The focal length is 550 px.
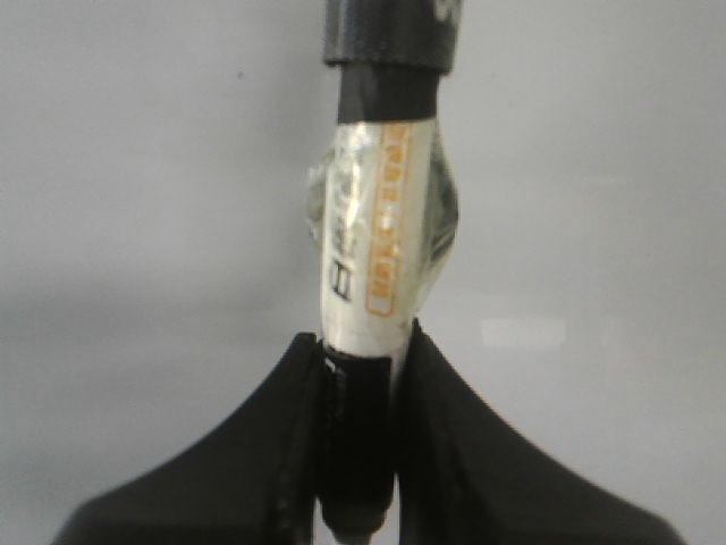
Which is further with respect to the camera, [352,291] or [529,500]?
[352,291]

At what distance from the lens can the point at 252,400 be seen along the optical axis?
3.53 inches

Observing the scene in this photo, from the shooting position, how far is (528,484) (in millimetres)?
66

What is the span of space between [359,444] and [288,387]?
0.022 metres

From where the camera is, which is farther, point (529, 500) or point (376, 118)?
point (376, 118)

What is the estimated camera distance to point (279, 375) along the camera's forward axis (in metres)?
0.101

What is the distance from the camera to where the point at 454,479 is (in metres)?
0.071

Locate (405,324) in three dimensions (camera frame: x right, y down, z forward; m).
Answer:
(0.008, 0.014, 0.101)

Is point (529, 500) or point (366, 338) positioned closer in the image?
point (529, 500)

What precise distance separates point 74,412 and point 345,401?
5.80 inches

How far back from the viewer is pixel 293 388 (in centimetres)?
9.4

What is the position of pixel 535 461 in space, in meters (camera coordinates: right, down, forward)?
(0.022, 0.028, 0.073)

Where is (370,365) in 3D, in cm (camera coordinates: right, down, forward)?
(0.1, 2.1, 10.1)

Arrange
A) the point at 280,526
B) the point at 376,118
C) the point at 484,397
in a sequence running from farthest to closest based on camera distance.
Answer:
1. the point at 484,397
2. the point at 376,118
3. the point at 280,526

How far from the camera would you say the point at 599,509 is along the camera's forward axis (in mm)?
61

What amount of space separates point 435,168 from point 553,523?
0.189ft

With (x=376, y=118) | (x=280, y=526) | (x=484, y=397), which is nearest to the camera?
(x=280, y=526)

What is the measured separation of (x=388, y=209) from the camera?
3.66 inches

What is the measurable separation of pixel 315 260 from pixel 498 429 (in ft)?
0.385

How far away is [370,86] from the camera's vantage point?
88mm

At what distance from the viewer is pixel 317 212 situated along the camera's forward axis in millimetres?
102

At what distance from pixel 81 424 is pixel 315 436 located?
5.96 inches

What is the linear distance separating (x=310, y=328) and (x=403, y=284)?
0.106m
